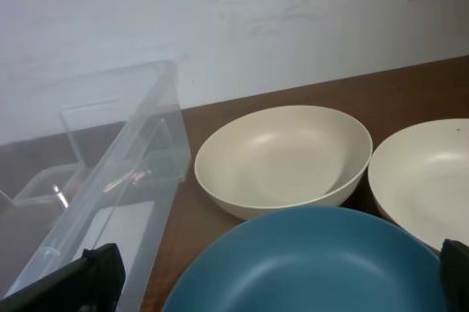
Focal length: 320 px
> Does the white bowl at x=283, y=160 lie left or right of the jaws?
Right
> Does the blue bowl at x=313, y=263 lie left or right of the jaws?
Right
> Ignoring left-right and up-down, how far ahead of the fingers along the approach axis is the blue bowl at x=313, y=263 in mm?
135 millimetres
> Looking down the gripper's axis, how far ahead of the tips is the white bowl at x=283, y=160 in mm?
305 millimetres
